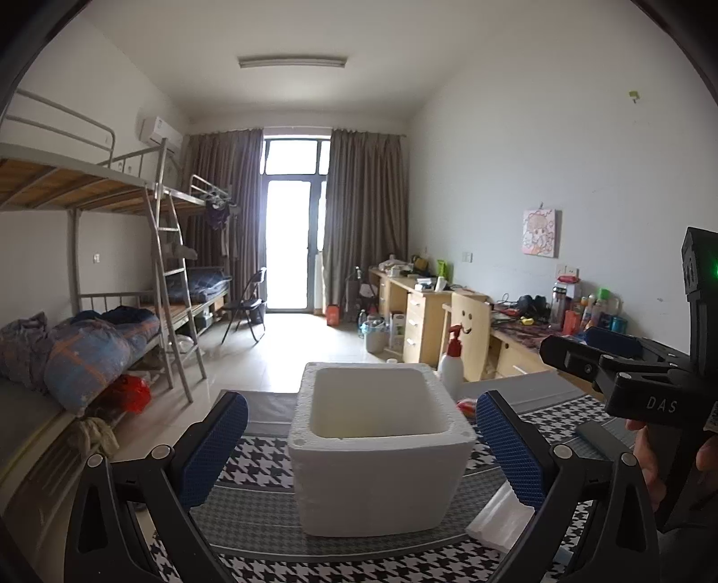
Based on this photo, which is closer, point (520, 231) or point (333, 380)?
point (333, 380)

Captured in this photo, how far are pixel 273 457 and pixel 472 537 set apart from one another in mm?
319

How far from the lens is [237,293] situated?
3.57 metres

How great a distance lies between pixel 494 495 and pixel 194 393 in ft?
6.64

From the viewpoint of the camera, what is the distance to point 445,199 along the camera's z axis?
2693 millimetres

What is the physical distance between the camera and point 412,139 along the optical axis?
11.178ft

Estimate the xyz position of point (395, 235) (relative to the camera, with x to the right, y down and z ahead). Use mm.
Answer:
(493, -1110, 3842)

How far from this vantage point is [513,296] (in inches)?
68.83

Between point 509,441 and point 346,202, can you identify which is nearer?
point 509,441

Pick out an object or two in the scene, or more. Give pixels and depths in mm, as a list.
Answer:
- white foam box (382, 467): 217 mm
- tabletop (251, 520): 256 mm

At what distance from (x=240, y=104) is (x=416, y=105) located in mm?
2477

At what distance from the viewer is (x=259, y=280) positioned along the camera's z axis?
2.81 meters

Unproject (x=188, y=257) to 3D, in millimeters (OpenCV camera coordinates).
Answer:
(-1246, -397, 1686)

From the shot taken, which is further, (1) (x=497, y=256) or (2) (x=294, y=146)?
(2) (x=294, y=146)

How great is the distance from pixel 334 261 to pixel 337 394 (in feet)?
11.58

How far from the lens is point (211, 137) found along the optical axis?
9.836 ft

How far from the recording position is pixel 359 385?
0.37 meters

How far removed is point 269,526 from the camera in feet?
0.83
